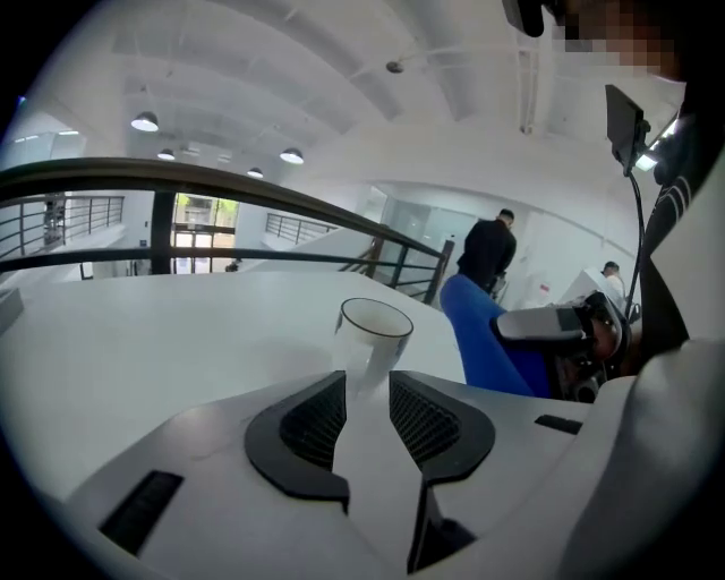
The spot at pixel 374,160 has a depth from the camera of 3.29 metres.
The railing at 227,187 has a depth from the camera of 0.37 metres.
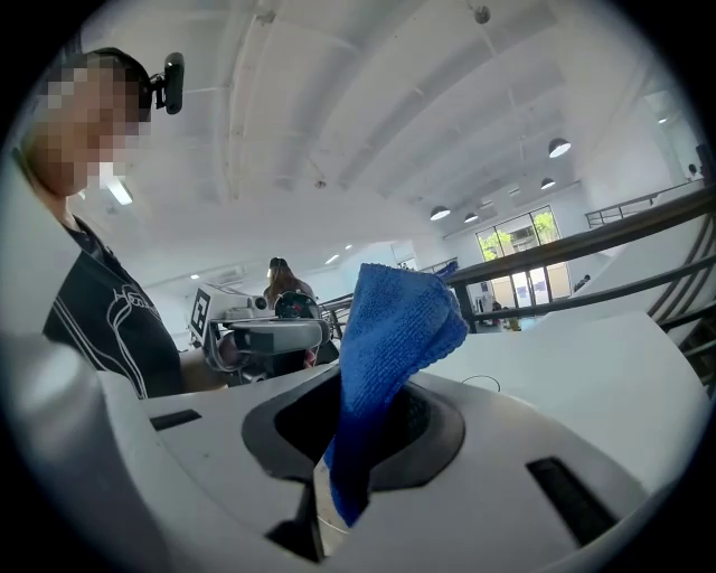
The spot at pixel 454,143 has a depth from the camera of 3.02 metres.
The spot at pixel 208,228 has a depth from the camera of 2.51 metres.
